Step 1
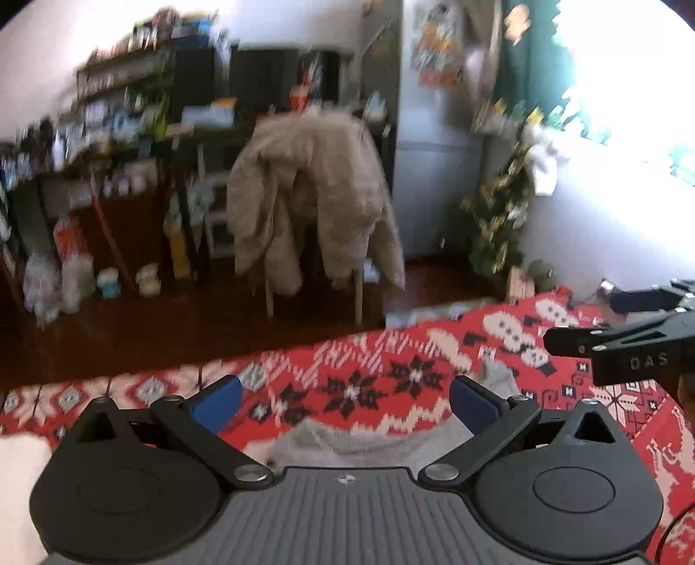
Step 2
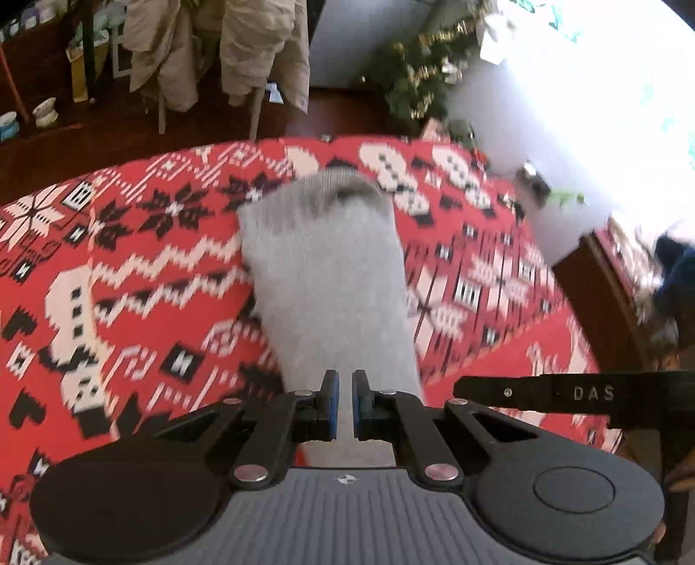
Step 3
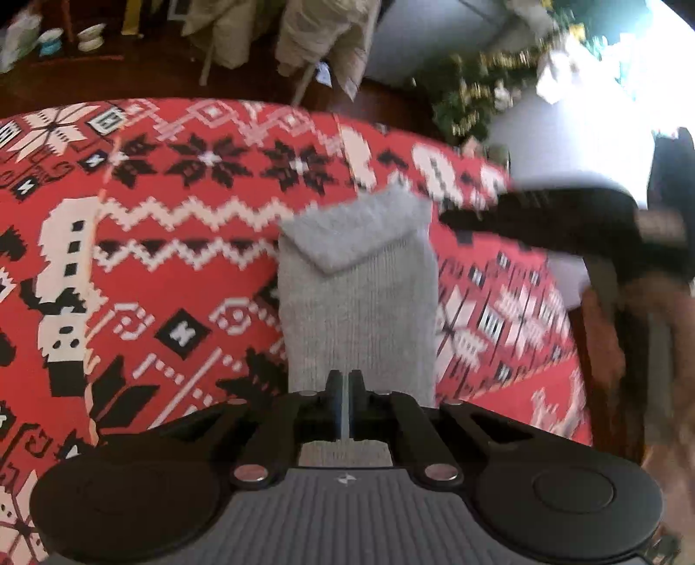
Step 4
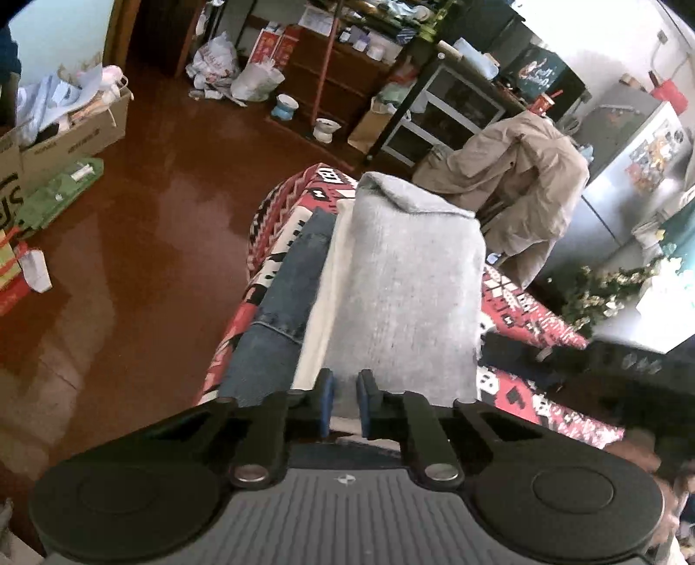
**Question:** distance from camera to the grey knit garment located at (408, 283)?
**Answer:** 0.217 meters

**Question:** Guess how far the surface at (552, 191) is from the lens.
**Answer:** 0.902 meters

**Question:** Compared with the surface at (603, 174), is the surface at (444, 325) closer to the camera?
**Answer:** yes

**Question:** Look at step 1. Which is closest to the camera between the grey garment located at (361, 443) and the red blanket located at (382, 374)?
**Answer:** the grey garment

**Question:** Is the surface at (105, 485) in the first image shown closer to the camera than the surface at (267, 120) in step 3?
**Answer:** yes

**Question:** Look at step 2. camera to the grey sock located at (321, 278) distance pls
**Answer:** 0.237 meters

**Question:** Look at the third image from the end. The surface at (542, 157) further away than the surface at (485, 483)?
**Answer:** yes

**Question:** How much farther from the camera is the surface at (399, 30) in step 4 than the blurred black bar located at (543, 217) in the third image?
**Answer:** 0.933 meters

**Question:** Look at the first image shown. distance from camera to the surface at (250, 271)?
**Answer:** 1.158 meters

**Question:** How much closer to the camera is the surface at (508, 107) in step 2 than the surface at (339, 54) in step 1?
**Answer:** 0.485 meters

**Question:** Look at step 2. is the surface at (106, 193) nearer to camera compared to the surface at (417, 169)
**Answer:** yes

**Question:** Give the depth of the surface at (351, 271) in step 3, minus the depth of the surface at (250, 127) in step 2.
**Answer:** -0.765 meters

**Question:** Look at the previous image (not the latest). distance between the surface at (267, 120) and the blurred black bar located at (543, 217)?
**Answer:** 0.261 meters

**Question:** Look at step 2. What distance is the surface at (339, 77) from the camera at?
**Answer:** 1.277 meters

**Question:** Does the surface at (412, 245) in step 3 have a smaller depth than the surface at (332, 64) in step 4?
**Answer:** yes

